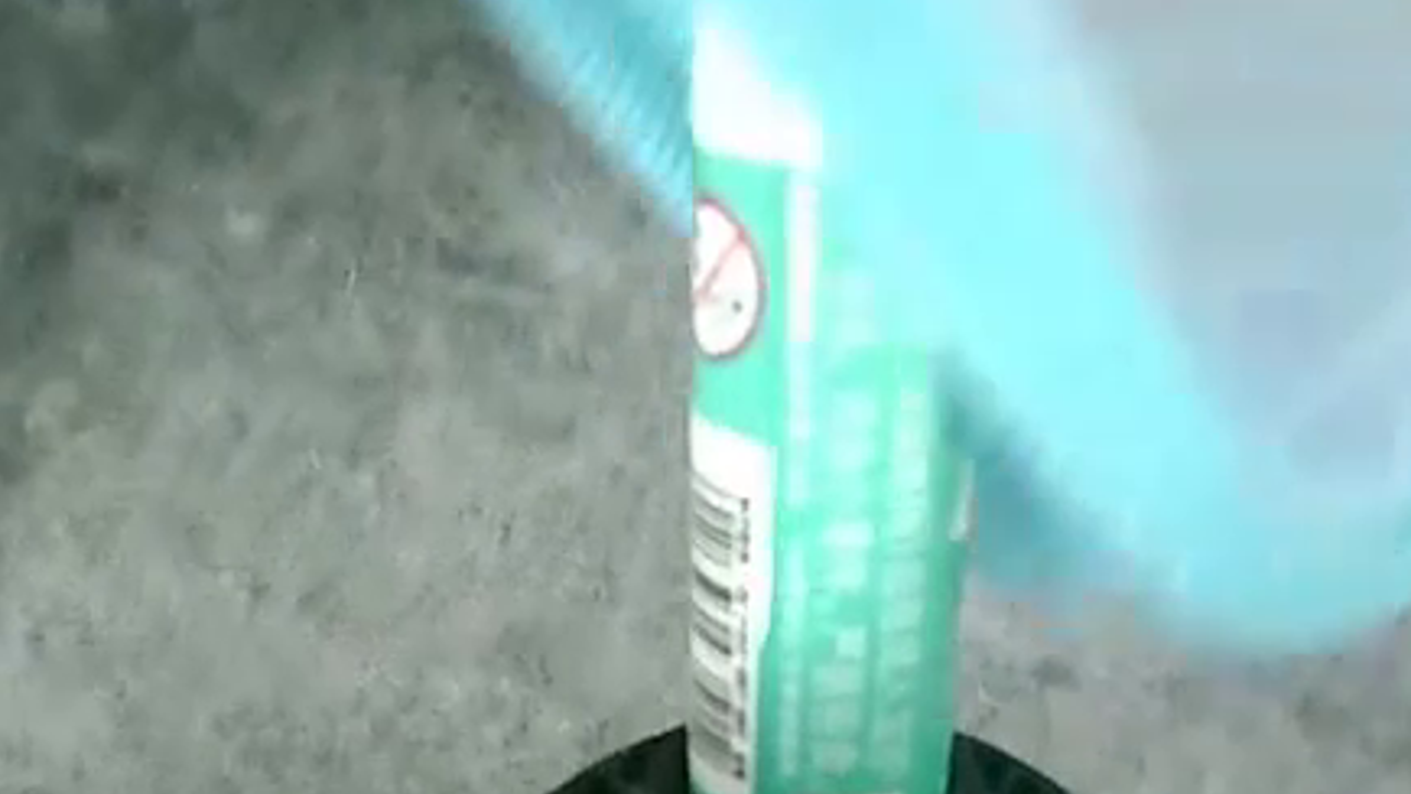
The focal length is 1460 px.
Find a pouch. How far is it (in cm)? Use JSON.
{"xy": [1295, 193], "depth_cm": 17.9}
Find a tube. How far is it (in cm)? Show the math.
Position in the image: (811, 587)
Edges: (692, 500), (971, 502)
Span in the image = √((971 − 692)² + (502 − 500)²) = 279 px
Physical span ≈ 2.1 cm
Distance = focal length × physical span / span in the image = 1460 × 2.1 / 279 = 11.0 cm
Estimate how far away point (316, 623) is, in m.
0.210
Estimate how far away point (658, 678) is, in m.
0.213
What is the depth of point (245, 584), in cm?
20.7
